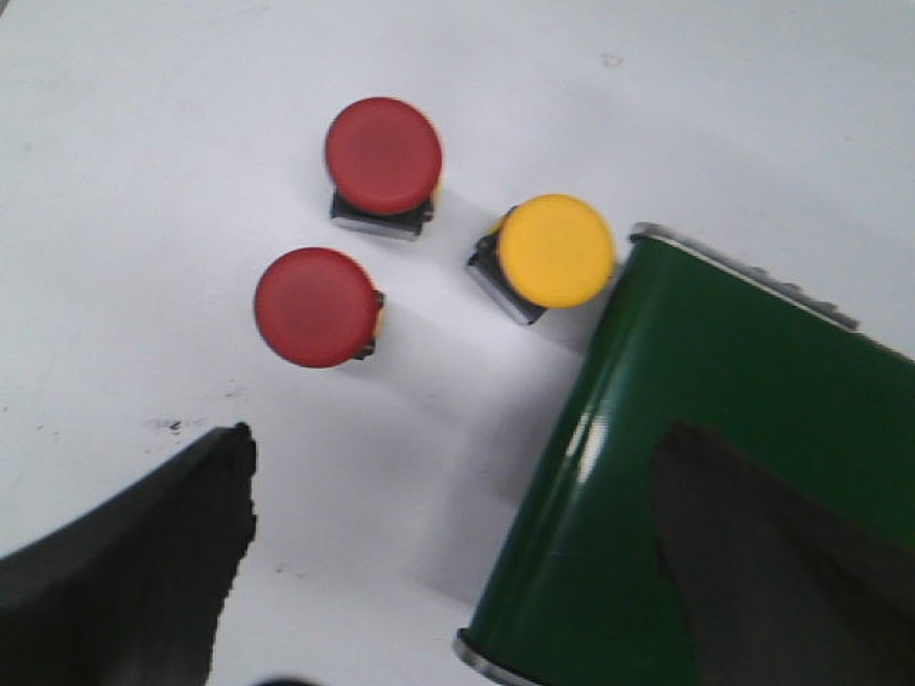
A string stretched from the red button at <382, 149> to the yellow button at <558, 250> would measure 6.6 centimetres.
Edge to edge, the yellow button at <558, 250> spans 3.8 centimetres.
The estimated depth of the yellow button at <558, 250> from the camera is 23.2 centimetres.
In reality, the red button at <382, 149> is 3.7 centimetres wide.
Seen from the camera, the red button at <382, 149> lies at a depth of 22.8 centimetres.
